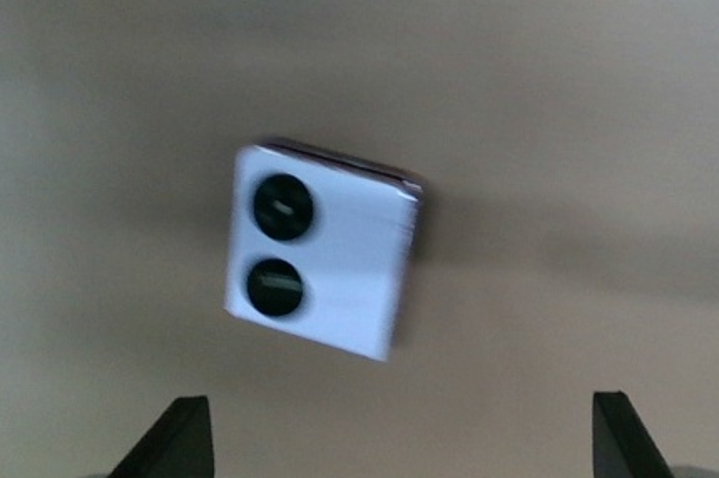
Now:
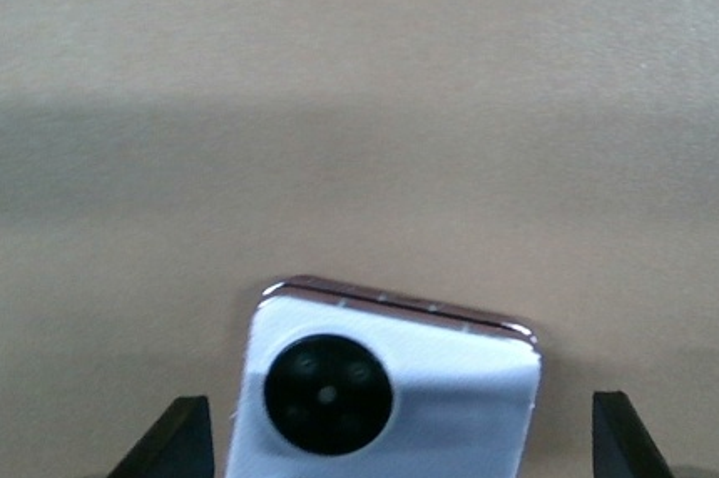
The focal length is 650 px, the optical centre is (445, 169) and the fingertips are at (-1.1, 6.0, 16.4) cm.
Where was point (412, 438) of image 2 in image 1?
[331, 238]
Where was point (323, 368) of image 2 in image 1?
[280, 193]
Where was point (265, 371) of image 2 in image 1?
[247, 192]
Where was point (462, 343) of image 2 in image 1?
[362, 184]
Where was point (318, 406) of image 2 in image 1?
[278, 215]
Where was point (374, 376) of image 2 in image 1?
[310, 200]
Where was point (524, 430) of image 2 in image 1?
[399, 241]
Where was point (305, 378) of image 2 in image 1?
[270, 198]
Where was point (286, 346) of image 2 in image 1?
[258, 178]
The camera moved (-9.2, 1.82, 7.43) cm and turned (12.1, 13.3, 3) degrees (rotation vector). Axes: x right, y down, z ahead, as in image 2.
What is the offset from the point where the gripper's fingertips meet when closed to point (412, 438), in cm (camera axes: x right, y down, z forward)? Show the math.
Match in image 1: (331, 238)
Lens distortion: small
Without the rotation = (331, 238) rotated by (-12.1, -13.3, -3) degrees = (163, 405)
Parallax in x = 163 − 412 = -249 px
Pixels from centre = 163 − 445 = -282 px
Depth = (focal length × move right − pixels from centre × move ahead) ÷ parallax = (650 × (-9.2) − (-282) × 7.43) ÷ (-249) = (-5980 − (-2095.26)) ÷ (-249) = -3884.74 ÷ (-249) = 15.6 cm
Right of the camera = (x − centre x) × depth ÷ focal length = (412 − 445) × 15.6 ÷ 650 = -0.8 cm
Down from the camera = (y − centre y) × depth ÷ focal length = (438 − 169) × 15.6 ÷ 650 = 6.5 cm
Offset = (right, down, depth) − fingertips = (-0.8, 6.5, 15.6) − (-1.1, 6.0, 16.4) = (0.3, 0.5, -0.8) cm
Would closing now pinch that exact spot? yes
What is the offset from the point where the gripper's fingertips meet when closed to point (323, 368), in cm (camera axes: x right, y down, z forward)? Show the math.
Match in image 1: (280, 193)
Lens distortion: small
Without the rotation = (280, 193) rotated by (-12.1, -13.3, -3) degrees = (102, 358)
Parallax in x = 102 − 323 = -221 px
Pixels from centre = 102 − 445 = -343 px
Depth = (focal length × move right − pixels from centre × move ahead) ÷ parallax = (650 × (-9.2) − (-343) × 7.43) ÷ (-221) = (-5980 − (-2548.49)) ÷ (-221) = -3431.51 ÷ (-221) = 15.5 cm
Right of the camera = (x − centre x) × depth ÷ focal length = (323 − 445) × 15.5 ÷ 650 = -2.9 cm
Down from the camera = (y − centre y) × depth ÷ focal length = (368 − 169) × 15.5 ÷ 650 = 4.7 cm
Offset = (right, down, depth) − fingertips = (-2.9, 4.7, 15.5) − (-1.1, 6.0, 16.4) = (-1.8, -1.3, -0.9) cm
Would closing now pinch that exact spot? maybe
